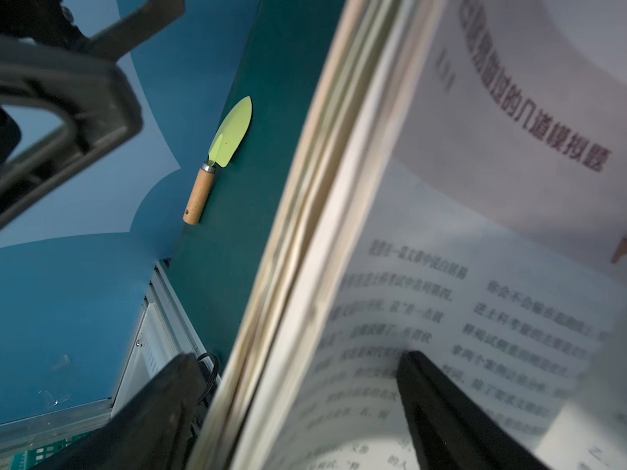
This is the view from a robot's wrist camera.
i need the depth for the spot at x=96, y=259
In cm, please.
39.9

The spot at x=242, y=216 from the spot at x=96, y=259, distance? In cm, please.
28.2

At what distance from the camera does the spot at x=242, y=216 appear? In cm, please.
31.7

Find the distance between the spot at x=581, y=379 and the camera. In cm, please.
13.2

